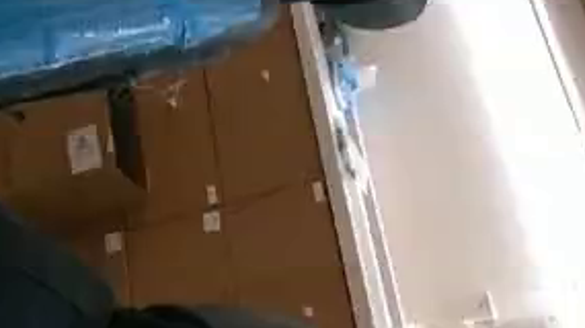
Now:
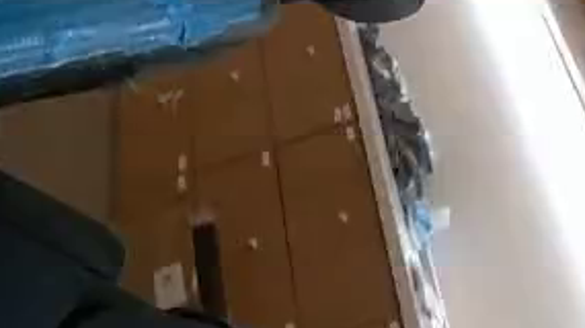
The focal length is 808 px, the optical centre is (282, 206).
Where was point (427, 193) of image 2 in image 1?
[354, 50]
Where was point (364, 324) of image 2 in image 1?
[286, 186]
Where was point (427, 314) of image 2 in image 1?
[351, 175]
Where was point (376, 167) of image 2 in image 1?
[300, 22]
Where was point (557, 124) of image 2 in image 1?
out of view
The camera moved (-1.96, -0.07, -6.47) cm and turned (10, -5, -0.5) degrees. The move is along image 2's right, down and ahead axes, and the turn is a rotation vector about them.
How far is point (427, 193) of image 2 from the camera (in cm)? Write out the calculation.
Match in image 1: (354, 50)
Lens distortion: small
With the camera's turn undone = (354, 50) rotated by (-10, 5, 0.5) degrees = (425, 193)
Disparity in x = 425 - 427 = -2 px, too small to triangulate
Estimated depth ≈ 234.3 cm
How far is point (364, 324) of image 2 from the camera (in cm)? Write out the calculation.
Match in image 1: (286, 186)
Lens distortion: small
With the camera's turn undone = (286, 186) rotated by (-10, 5, 0.5) degrees = (357, 329)
Disparity in x = 357 - 364 = -7 px, too small to triangulate
Estimated depth ≈ 194.6 cm
